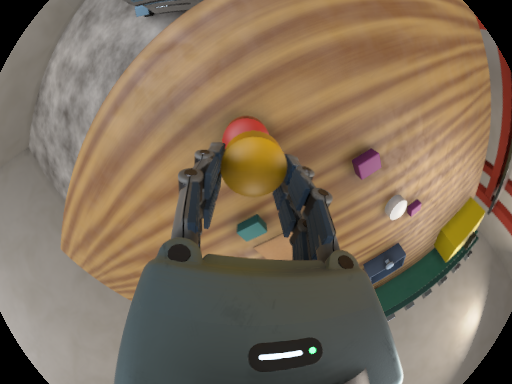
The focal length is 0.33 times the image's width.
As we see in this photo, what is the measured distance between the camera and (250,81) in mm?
172

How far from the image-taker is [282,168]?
0.14 m

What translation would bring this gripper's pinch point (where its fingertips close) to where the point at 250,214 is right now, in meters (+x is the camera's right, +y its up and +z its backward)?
(-0.005, -0.048, -0.135)

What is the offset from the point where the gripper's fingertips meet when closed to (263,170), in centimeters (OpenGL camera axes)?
(1.0, 0.7, 1.4)

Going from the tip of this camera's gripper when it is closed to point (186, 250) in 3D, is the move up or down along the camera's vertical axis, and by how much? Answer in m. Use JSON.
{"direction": "down", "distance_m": 0.029}

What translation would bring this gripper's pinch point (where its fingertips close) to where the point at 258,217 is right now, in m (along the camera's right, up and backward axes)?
(0.008, -0.052, -0.128)

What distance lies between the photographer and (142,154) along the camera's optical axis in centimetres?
21.1

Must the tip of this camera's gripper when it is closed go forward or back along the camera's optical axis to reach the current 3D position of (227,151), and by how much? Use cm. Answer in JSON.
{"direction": "back", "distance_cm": 1.9}

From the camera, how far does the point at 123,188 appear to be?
0.24m

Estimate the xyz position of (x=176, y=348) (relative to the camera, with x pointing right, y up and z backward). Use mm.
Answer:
(-18, -35, -24)

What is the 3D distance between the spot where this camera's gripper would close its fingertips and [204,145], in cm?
10.5

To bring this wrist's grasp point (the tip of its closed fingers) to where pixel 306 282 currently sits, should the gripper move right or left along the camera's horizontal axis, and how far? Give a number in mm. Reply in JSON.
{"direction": "right", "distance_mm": 20}

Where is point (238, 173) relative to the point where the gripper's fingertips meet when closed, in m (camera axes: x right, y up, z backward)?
(-0.010, 0.005, 0.013)

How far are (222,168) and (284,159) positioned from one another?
51mm

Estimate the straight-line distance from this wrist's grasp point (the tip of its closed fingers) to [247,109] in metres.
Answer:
0.10

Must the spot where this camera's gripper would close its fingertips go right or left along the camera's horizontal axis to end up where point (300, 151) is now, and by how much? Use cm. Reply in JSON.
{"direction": "right", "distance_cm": 6.6}

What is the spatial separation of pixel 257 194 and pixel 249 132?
0.06 metres

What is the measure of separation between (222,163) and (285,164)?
0.170ft

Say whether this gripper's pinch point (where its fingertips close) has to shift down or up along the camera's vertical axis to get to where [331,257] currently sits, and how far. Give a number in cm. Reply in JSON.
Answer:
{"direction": "down", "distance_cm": 3.6}

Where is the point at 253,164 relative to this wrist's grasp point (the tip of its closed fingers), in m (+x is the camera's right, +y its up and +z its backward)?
(0.002, 0.011, 0.017)
